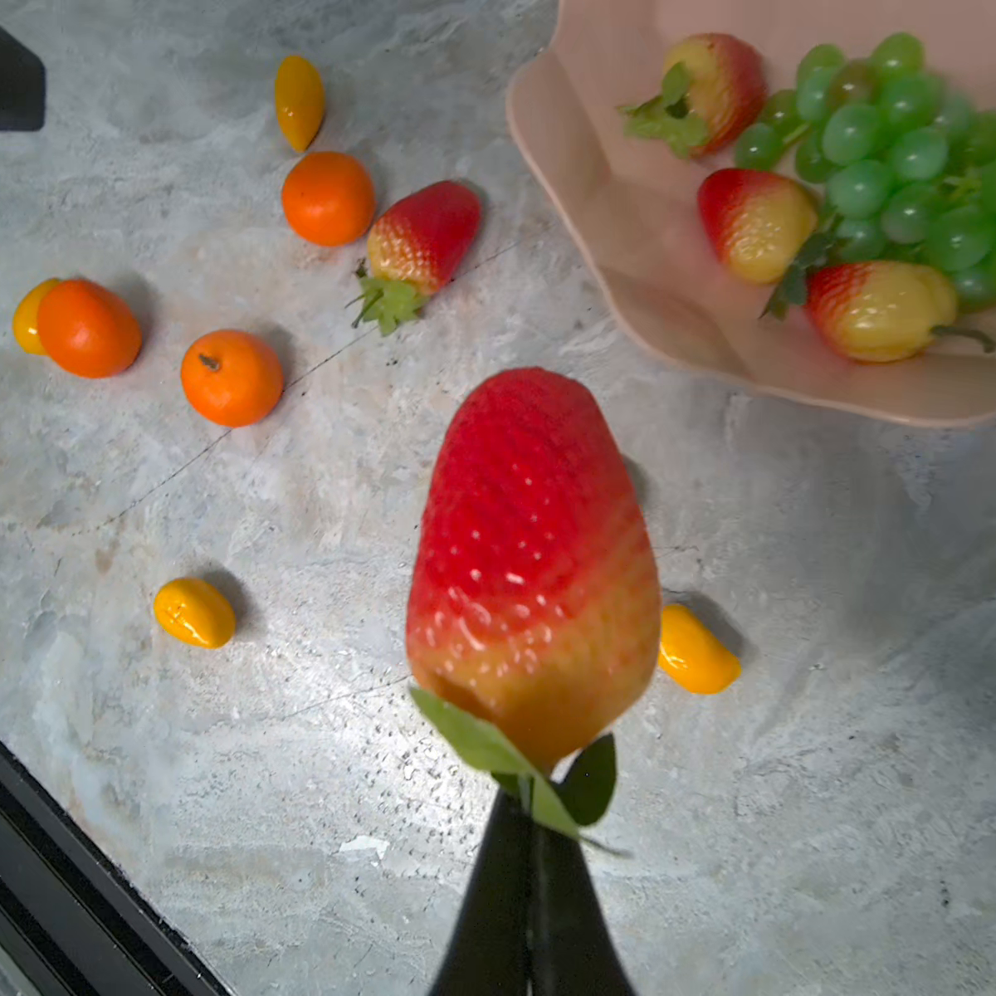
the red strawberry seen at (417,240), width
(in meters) Somewhere near 0.040 m.
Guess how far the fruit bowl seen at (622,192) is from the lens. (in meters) That's 0.233 m.
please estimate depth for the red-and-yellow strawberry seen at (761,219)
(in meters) The depth is 0.215 m.
